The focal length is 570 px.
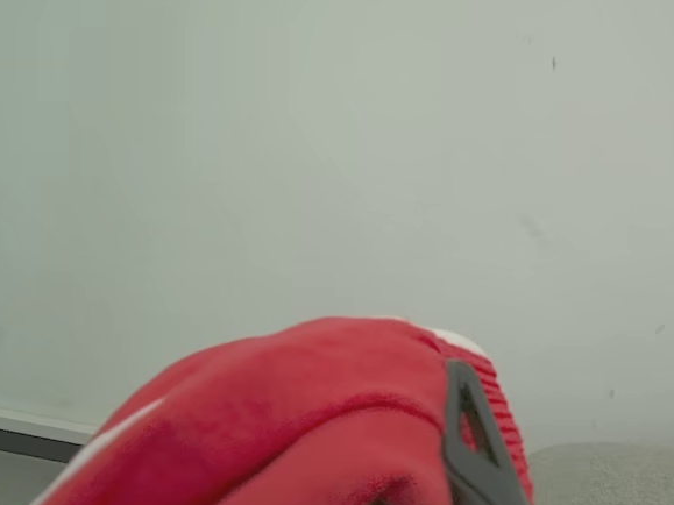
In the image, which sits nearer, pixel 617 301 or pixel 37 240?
pixel 617 301

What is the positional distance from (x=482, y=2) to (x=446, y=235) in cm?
21.9

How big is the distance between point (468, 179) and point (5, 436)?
72.8 cm

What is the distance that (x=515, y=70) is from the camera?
0.543 meters

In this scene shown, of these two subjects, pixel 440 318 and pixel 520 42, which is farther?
pixel 440 318

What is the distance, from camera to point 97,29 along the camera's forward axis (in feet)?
2.081

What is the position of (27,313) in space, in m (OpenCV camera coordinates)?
(-0.380, 0.079, 0.767)

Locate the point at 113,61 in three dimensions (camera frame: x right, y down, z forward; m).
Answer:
(-0.218, -0.187, 0.640)

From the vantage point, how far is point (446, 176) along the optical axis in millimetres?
588

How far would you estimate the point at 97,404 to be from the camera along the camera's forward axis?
788 millimetres

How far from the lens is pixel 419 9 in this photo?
551 mm

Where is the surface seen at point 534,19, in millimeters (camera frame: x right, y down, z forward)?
(179, -213, 527)

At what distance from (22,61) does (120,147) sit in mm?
123

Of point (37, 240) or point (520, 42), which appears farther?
point (37, 240)

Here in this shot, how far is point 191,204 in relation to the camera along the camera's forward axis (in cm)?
66.6

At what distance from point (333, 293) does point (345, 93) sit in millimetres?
212

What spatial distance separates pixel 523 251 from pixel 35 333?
0.611 m

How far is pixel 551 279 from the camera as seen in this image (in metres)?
0.590

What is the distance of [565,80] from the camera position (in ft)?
1.748

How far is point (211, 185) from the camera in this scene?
0.654 m

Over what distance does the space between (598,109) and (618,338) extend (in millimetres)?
245
